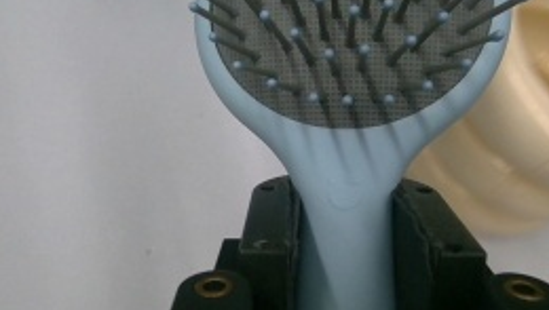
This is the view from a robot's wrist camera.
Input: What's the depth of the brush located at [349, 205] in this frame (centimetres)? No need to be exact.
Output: 8 centimetres
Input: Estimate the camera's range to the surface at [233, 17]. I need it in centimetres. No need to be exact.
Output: 8 centimetres
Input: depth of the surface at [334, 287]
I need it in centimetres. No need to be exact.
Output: 8 centimetres
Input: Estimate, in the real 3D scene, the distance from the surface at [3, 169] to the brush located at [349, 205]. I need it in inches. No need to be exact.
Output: 8 inches
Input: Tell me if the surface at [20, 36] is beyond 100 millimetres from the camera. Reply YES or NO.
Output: YES
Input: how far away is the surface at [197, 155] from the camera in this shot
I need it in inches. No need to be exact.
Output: 9 inches
